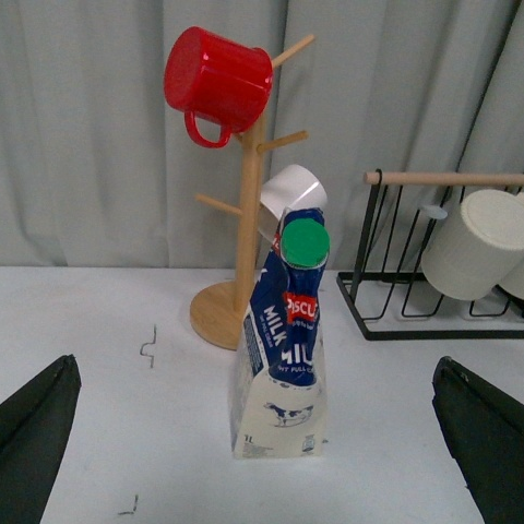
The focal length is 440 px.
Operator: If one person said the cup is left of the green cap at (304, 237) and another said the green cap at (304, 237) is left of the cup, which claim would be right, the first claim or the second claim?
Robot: the first claim
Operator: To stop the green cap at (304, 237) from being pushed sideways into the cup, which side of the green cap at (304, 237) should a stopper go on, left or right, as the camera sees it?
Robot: left
